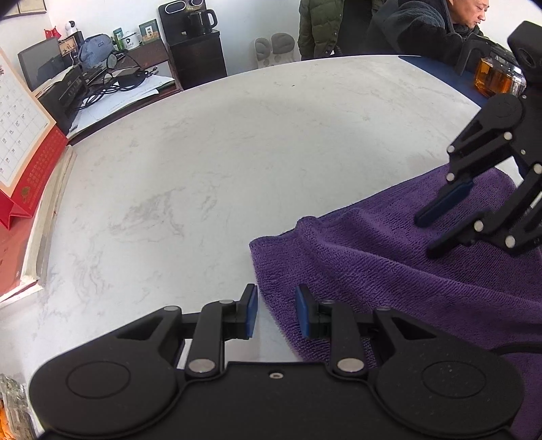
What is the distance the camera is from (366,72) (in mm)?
380

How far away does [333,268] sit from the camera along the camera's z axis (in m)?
0.162

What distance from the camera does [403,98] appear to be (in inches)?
12.56

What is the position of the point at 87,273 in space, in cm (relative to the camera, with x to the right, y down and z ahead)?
(-18.0, 4.1, 19.1)

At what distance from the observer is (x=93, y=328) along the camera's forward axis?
0.161 m

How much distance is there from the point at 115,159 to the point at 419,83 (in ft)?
1.726

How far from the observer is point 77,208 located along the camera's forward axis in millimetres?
242

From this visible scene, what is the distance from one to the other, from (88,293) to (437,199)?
1.014 ft

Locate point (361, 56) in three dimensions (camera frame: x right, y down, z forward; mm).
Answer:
(189, -388, 439)

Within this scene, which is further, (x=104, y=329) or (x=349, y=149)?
(x=349, y=149)

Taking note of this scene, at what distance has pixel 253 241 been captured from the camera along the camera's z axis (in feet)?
0.622

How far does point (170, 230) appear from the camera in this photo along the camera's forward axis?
0.210 metres

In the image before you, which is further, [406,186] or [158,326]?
[406,186]

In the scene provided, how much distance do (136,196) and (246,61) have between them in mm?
1773

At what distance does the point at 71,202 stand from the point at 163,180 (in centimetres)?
14.9

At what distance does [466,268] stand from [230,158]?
0.805 feet

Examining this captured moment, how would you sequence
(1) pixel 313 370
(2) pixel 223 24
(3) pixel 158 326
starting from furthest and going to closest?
1. (2) pixel 223 24
2. (3) pixel 158 326
3. (1) pixel 313 370

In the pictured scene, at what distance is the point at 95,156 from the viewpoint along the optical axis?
0.301 m

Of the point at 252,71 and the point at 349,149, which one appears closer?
the point at 349,149

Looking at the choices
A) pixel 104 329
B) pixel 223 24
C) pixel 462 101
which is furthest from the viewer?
pixel 223 24

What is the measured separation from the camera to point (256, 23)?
1.335 meters

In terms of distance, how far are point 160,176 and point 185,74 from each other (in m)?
1.419

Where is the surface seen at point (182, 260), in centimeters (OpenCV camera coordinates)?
(-7.5, 2.4, 19.3)
